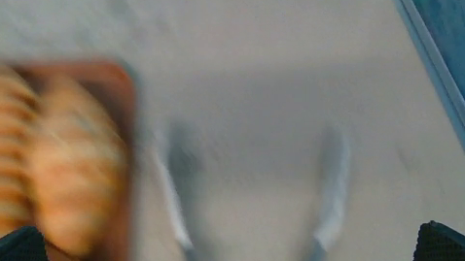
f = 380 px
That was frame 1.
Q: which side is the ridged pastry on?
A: Left
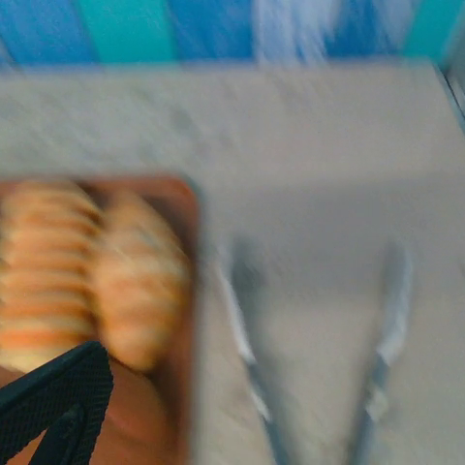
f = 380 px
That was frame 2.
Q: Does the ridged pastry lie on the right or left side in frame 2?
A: Left
